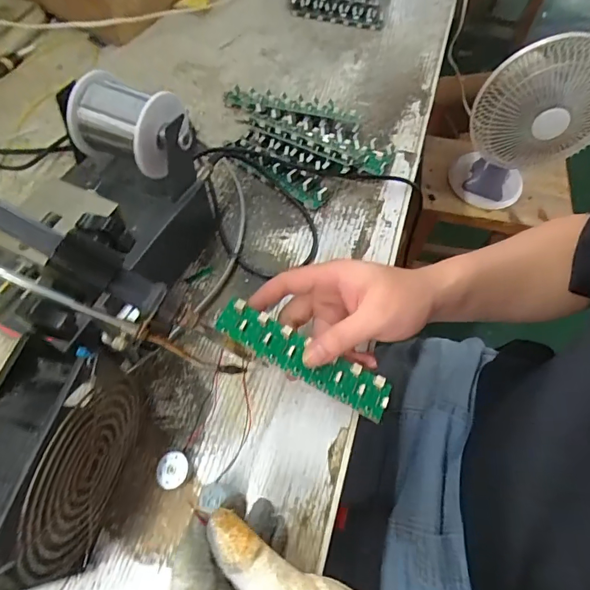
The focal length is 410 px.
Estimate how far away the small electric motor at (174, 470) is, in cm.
29.8
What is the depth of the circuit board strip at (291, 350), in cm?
30.0
